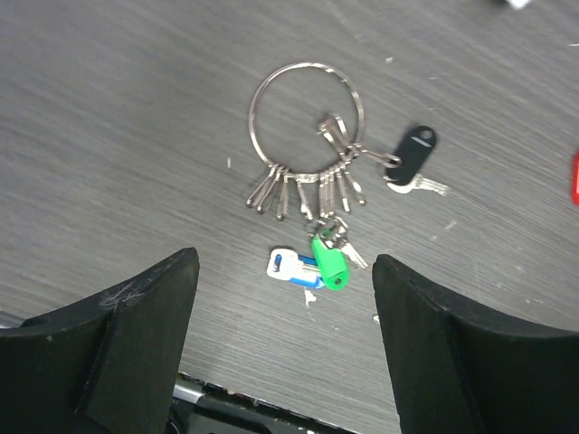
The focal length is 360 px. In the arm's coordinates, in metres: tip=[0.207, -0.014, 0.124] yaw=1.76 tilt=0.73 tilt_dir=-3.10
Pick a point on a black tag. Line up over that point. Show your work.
Black tag: pixel (417, 145)
Where the gripper would land: (265, 216)
Gap right in the image ≈ 0.111 m
Gap up in the image ≈ 0.053 m
Image right, in the arm's axes = (cos(yaw), sin(yaw)) = (cos(1.76), sin(1.76)) = (-0.188, 0.982)
Image up, in the arm's axes = (-sin(yaw), cos(yaw)) = (-0.982, -0.188)
Move = gap right × image right + gap up × image up = 0.111 × (-0.188, 0.982) + 0.053 × (-0.982, -0.188) = (-0.073, 0.099) m
Target = tip + move = (0.207, -0.014) + (-0.073, 0.099) = (0.134, 0.085) m
Distance to move = √((-0.073)² + 0.099²) = 0.123 m
Lined up to begin with (within 0.02 m)? 0.123 ≥ 0.02, so no
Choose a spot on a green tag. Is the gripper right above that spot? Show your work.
Green tag: pixel (330, 259)
Where the gripper would land: (265, 216)
Gap right in the image ≈ 0.050 m
Gap up in the image ≈ -0.034 m
Image right, in the arm's axes = (cos(yaw), sin(yaw)) = (cos(1.76), sin(1.76)) = (-0.188, 0.982)
Image up, in the arm's axes = (-sin(yaw), cos(yaw)) = (-0.982, -0.188)
Move = gap right × image right + gap up × image up = 0.050 × (-0.188, 0.982) + (-0.034) × (-0.982, -0.188) = (0.024, 0.055) m
Target = tip + move = (0.207, -0.014) + (0.024, 0.055) = (0.231, 0.041) m
Distance to move = √(0.024² + 0.055²) = 0.060 m
Lined up (within 0.02 m)? 0.060 ≥ 0.02, so no
